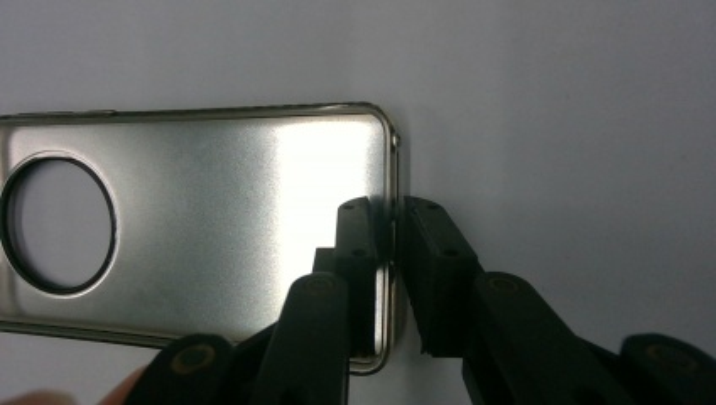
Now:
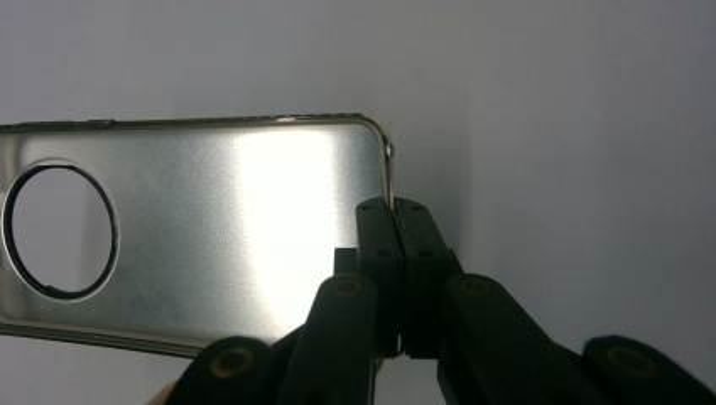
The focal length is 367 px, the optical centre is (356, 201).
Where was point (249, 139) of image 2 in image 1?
moved
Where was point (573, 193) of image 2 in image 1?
[653, 70]
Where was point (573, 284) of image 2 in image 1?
[646, 199]
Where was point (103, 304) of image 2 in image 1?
moved
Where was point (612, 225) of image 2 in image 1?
[708, 113]
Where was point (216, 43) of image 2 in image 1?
out of view
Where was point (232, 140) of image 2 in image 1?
moved
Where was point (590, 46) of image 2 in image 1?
out of view
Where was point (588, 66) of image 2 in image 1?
out of view
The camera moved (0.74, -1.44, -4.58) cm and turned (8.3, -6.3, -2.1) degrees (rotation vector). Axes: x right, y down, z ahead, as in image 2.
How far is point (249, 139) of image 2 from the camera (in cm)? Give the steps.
Match in image 1: it moved, so can't triangulate
Depth: about 10.2 cm
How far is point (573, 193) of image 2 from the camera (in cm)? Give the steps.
Match in image 1: (653, 70)
Lens distortion: small
With the camera's turn undone = (653, 70) rotated by (-8.3, 6.3, 2.1) degrees = (716, 129)
Parallax in x = 716 - 573 = 143 px
Pixels from centre = 716 - 356 = 360 px
Depth = (focal length * move right - pixels from centre * move ahead) / parallax = (367 * 0.74 - 360 * (-4.58)) / 143 = (271.58 - (-1648.8)) / 143 = 1920.38 / 143 = 13.4 cm
